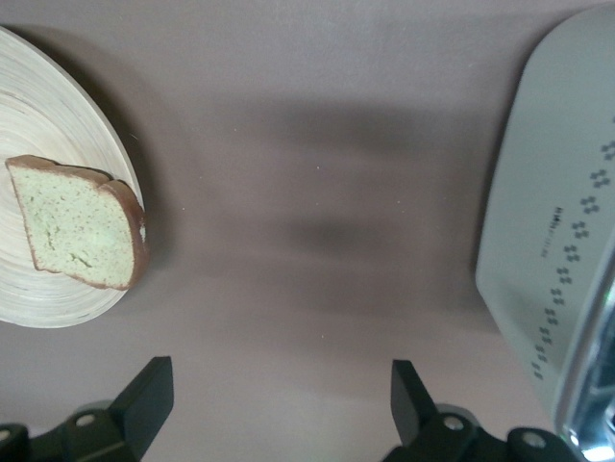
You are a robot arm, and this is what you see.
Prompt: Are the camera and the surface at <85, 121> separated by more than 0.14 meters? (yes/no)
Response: Yes

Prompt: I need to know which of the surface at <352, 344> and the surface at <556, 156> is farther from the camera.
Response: surface at <352, 344>

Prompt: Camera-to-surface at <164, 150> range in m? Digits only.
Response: 0.35

